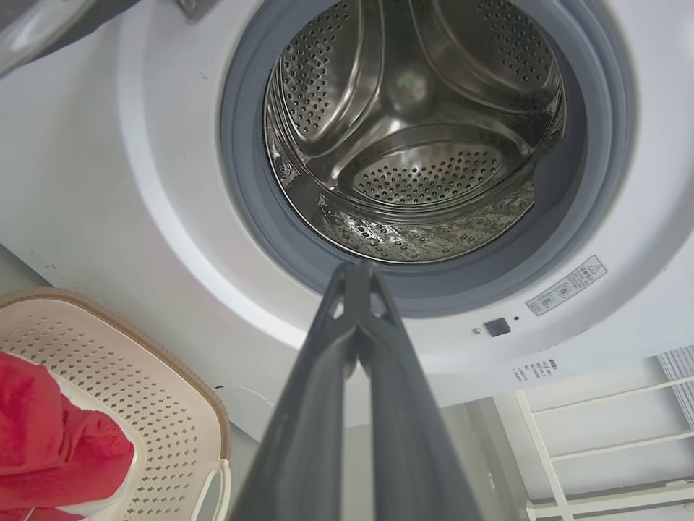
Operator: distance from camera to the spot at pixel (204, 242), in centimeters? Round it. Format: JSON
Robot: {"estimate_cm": 39}
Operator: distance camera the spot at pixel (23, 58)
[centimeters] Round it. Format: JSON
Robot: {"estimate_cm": 22}
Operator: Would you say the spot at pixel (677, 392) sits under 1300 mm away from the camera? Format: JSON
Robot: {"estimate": false}
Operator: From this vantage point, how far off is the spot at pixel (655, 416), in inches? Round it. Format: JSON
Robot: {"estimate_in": 85}
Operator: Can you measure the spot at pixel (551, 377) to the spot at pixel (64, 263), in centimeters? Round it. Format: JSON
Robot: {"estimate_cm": 59}
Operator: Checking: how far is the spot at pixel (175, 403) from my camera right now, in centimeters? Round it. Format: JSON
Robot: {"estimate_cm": 46}
